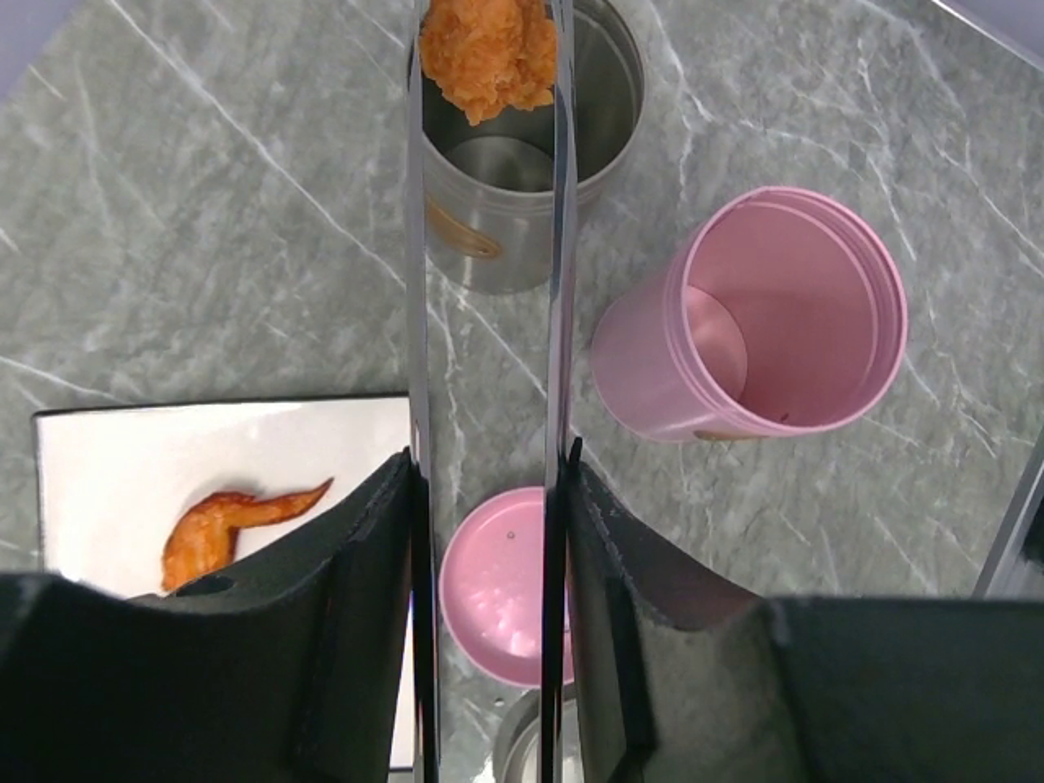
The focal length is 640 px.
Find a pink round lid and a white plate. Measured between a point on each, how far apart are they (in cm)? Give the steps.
Pink round lid: pixel (491, 579), depth: about 38.7 cm
White plate: pixel (121, 472), depth: about 36.0 cm
Offset across the image: about 22.0 cm
Depth offset = 38.7 - 36.0 = 2.7 cm
Distance = sqrt(offset across the image^2 + depth offset^2) = sqrt(22.0^2 + 2.7^2) = 22.2 cm
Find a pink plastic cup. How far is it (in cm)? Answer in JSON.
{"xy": [770, 330], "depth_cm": 38.4}
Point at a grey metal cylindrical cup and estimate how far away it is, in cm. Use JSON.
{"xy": [506, 240], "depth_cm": 31.2}
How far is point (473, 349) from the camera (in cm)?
40.6
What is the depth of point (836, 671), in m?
0.031
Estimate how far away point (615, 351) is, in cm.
36.1
